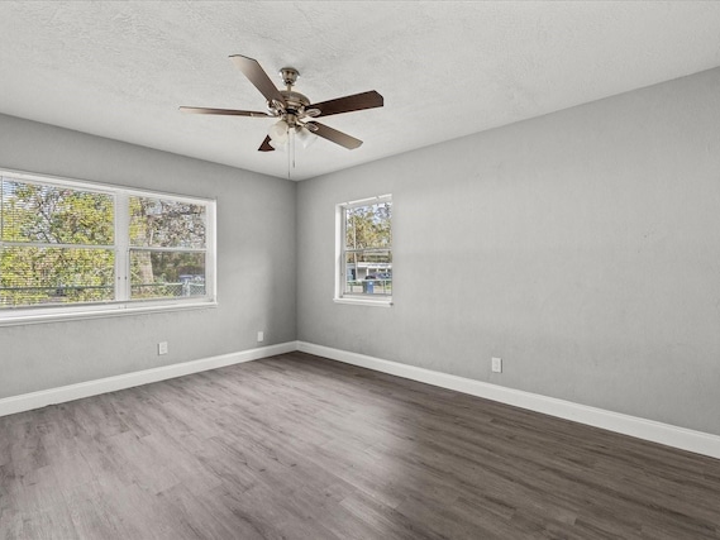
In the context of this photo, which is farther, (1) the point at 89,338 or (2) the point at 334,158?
(2) the point at 334,158

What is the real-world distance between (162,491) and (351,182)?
150 inches

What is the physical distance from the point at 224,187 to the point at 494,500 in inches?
173

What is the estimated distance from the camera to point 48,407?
328 centimetres

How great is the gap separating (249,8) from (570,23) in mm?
1753

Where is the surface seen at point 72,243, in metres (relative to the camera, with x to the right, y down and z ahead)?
(-2.83, -0.26, 3.56)

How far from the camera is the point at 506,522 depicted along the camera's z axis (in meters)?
1.77

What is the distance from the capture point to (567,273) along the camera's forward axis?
119 inches

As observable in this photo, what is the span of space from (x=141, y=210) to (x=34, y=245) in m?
1.00

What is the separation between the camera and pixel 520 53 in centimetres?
227

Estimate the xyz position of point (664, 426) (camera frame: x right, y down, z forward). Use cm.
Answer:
(219, 113, 254)

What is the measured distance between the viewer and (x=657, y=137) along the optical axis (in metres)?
2.60

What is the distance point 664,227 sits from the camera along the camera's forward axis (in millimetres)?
2574

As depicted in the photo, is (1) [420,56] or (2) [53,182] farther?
(2) [53,182]

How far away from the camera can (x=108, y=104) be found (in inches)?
117

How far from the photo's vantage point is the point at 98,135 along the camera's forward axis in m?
3.67

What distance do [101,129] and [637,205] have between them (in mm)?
4767

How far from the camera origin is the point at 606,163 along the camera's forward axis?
282 cm

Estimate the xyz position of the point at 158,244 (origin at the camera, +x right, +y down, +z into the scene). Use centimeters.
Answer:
(-234, -30, 419)

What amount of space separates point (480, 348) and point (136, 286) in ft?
12.4

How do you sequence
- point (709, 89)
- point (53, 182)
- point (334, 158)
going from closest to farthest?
1. point (709, 89)
2. point (53, 182)
3. point (334, 158)

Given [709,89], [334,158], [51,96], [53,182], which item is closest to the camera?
[709,89]
